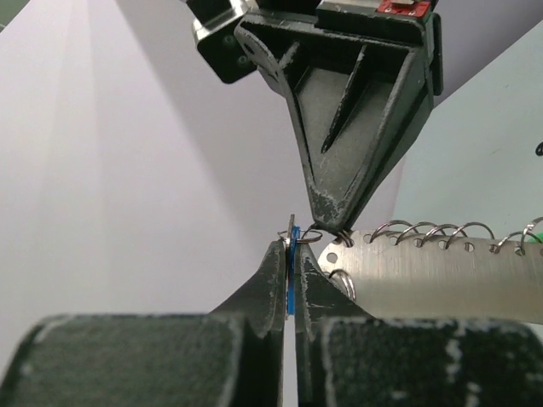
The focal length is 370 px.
The camera is separated from the surface at [250, 139] by 840 millimetres.
Between the surface at [250, 139] and the surface at [300, 123], the distance is 689 millimetres.
The surface at [300, 74] sits 175 millimetres from the camera.
In camera coordinates, the surface at [525, 308] has a depth of 145 millimetres.
Between the surface at [300, 74] and the surface at [512, 284], the distance is 133 millimetres.
From the surface at [163, 306] to the surface at [284, 101] it is 537 millimetres.
